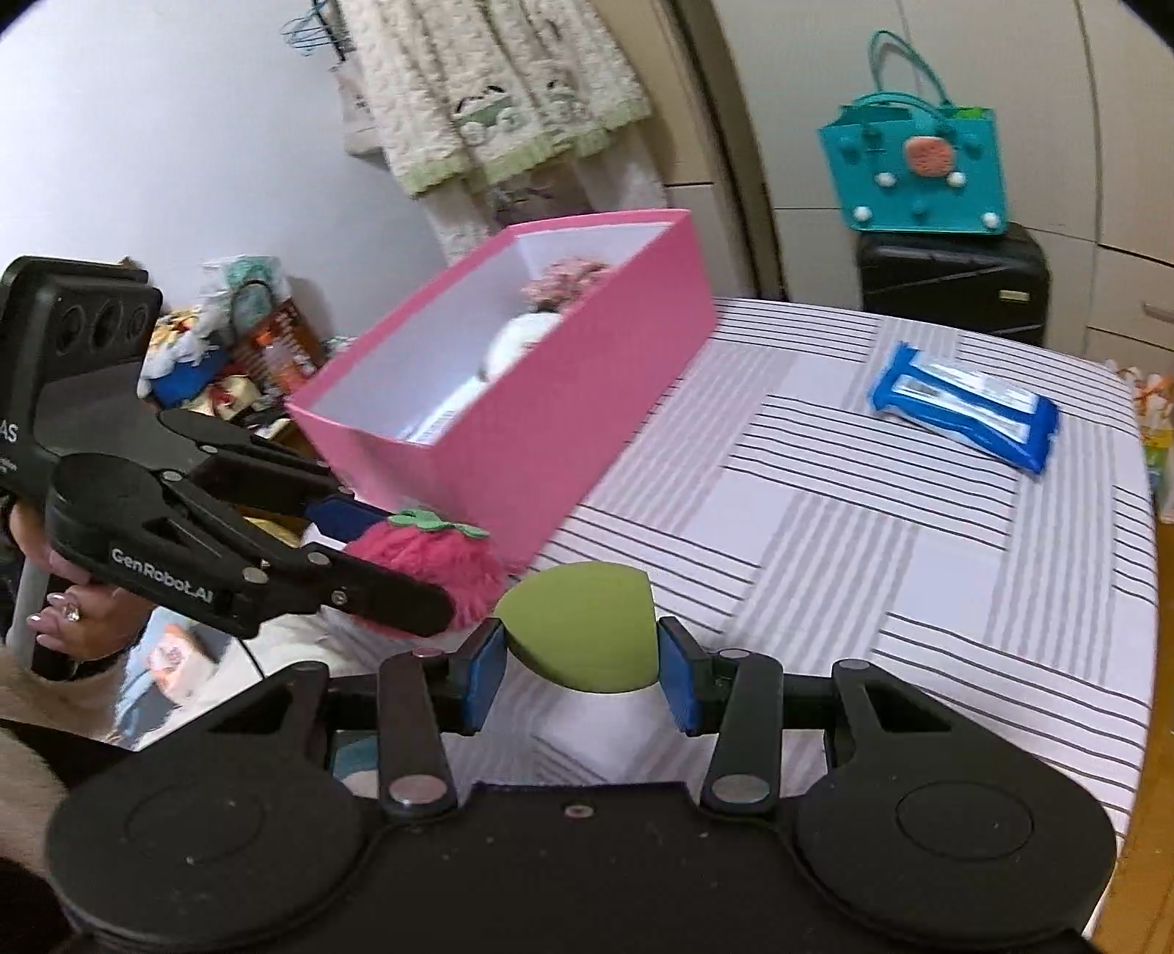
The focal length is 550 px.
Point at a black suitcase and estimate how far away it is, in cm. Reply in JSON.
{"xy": [976, 282], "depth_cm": 64.1}
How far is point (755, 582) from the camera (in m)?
0.27
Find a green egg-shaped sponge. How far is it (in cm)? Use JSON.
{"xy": [580, 624], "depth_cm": 14.3}
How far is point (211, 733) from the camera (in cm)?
6.1
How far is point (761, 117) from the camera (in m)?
0.82
